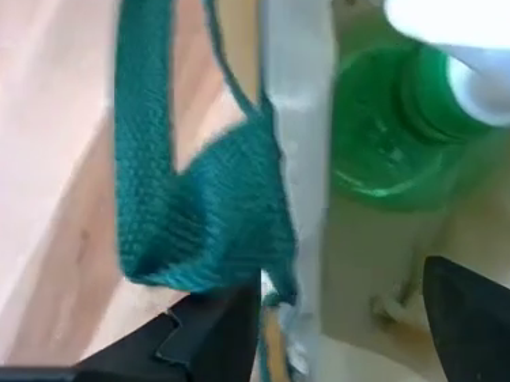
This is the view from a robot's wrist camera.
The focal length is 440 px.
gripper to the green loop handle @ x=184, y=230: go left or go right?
left
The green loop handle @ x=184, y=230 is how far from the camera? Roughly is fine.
around 0.09 m
